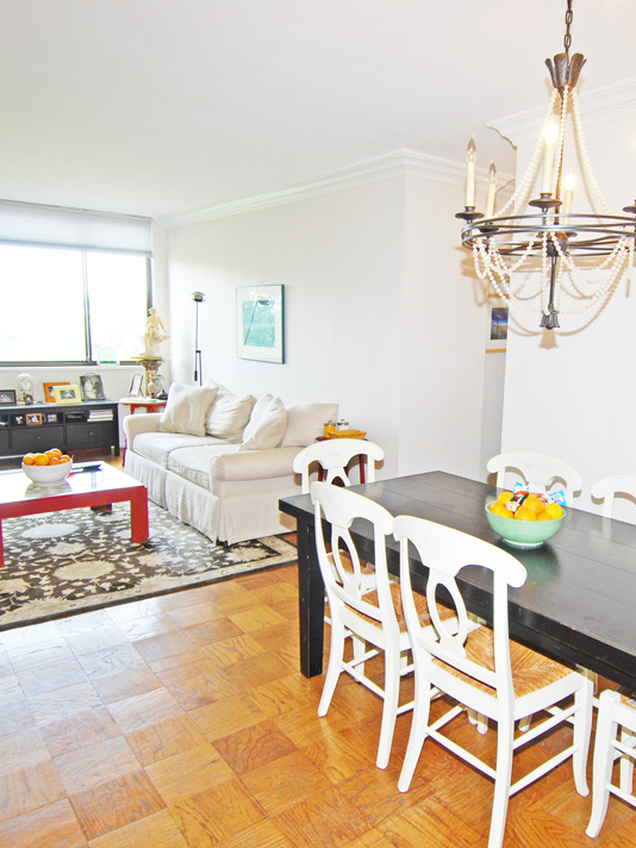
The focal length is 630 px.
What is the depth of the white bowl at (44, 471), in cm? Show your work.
Endpoints: (22, 469), (72, 465)
Physical span ≈ 33.8 cm
Span in pixels = √((72 − 22)² + (469 − 465)²) = 50 px
Distance = focal length × physical span ÷ span in pixels = 630 × 33.8 ÷ 50 = 425.9 cm
